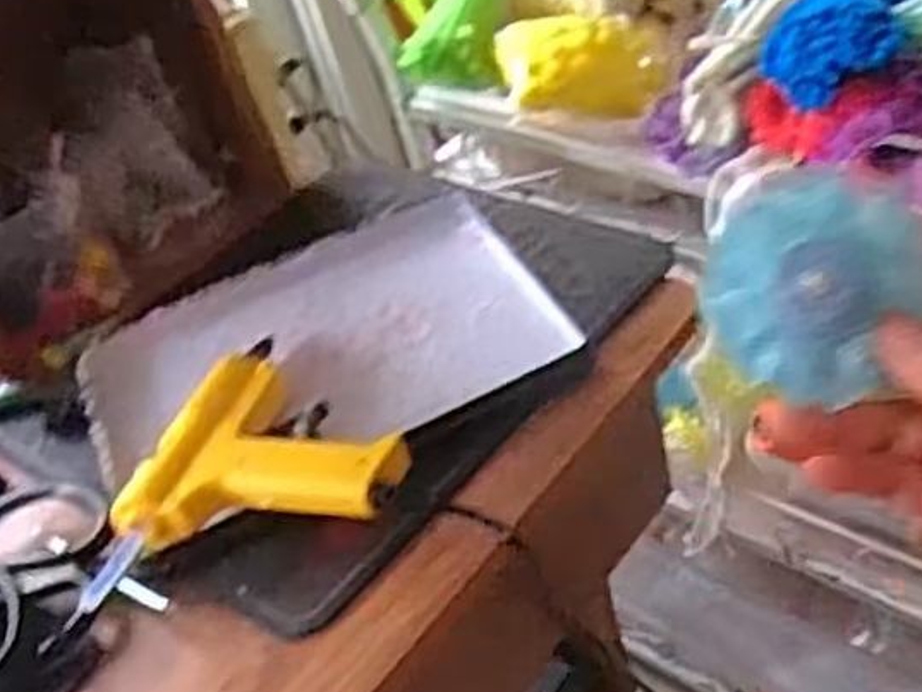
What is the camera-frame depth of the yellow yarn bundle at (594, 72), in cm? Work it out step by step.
Opposite edges: (495, 61), (671, 66)
Physical size across the view ≈ 12.0 cm
Apparent size = √((671 - 495)² + (66 - 61)²) = 176 px
Focal length ≈ 1140 px
Distance from the camera = focal length × physical size / apparent size = 1140 × 12.0 / 176 = 77.7 cm
